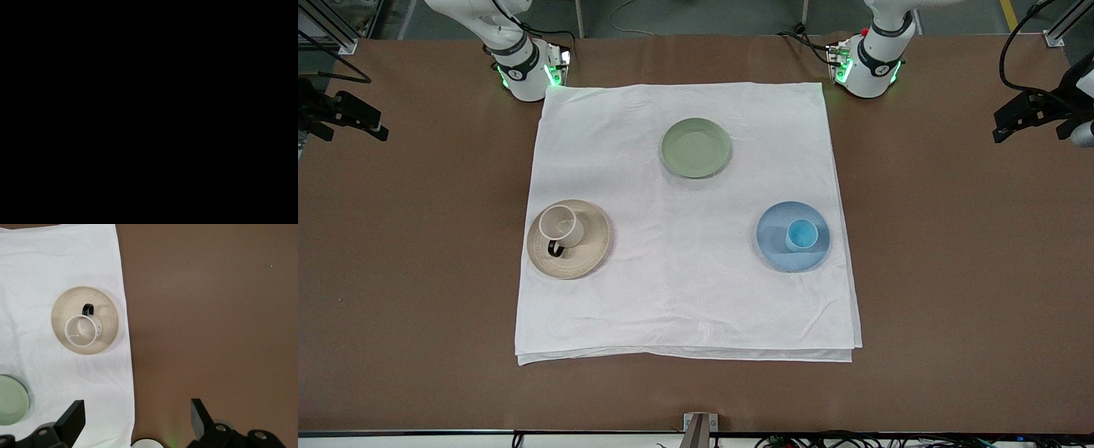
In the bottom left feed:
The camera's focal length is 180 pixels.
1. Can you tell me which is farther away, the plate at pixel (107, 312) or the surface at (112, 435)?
the surface at (112, 435)
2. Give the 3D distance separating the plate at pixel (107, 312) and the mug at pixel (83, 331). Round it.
roughly 10 centimeters
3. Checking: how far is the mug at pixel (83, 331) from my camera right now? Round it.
roughly 60 centimeters
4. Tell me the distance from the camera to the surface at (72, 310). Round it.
roughly 60 centimeters
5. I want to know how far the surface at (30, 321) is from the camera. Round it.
roughly 61 centimeters
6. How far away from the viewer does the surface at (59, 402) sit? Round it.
roughly 67 centimeters
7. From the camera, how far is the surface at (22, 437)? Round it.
roughly 70 centimeters
